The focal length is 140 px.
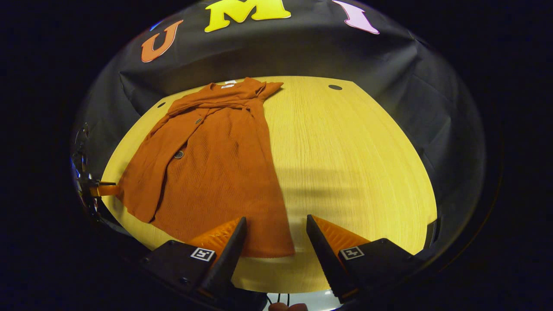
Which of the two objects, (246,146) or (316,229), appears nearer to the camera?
(316,229)

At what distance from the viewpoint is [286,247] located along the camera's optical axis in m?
0.13

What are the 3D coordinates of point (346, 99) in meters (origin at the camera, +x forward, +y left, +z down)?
(0.365, -0.225, -0.221)

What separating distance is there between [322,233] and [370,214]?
0.340 feet

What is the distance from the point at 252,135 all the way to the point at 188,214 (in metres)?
0.19

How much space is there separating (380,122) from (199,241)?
443mm

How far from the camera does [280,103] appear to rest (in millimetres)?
348

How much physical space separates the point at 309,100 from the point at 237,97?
0.685ft

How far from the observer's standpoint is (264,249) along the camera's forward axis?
0.13 meters

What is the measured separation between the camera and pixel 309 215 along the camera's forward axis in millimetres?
143

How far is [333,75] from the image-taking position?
0.49m

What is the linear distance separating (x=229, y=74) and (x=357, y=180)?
0.69 meters

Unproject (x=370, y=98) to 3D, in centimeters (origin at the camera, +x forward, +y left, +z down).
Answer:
(37.8, -34.9, -25.7)

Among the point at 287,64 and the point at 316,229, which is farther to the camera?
the point at 287,64

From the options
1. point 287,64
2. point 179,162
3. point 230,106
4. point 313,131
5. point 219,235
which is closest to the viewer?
point 219,235

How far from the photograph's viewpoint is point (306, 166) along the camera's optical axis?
21.0 centimetres

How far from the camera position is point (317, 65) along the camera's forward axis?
0.45 metres

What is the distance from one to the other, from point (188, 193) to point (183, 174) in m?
0.04

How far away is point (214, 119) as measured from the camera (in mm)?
298

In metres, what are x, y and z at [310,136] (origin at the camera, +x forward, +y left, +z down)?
(0.254, -0.063, -0.049)

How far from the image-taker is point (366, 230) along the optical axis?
13.4cm

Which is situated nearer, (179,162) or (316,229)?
(316,229)

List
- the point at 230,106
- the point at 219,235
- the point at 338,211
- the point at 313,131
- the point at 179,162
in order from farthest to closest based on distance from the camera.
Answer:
the point at 230,106, the point at 313,131, the point at 179,162, the point at 338,211, the point at 219,235
